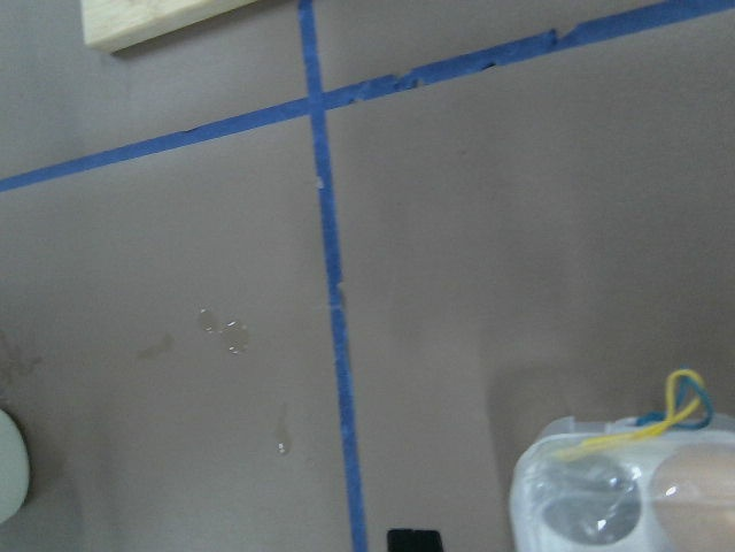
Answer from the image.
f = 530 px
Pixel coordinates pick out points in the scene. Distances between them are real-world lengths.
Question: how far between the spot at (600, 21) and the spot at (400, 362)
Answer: About 20.0 cm

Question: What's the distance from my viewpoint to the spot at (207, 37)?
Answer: About 35.4 cm

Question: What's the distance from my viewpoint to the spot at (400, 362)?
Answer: About 30.5 cm

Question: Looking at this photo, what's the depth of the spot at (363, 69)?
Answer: About 30.6 cm

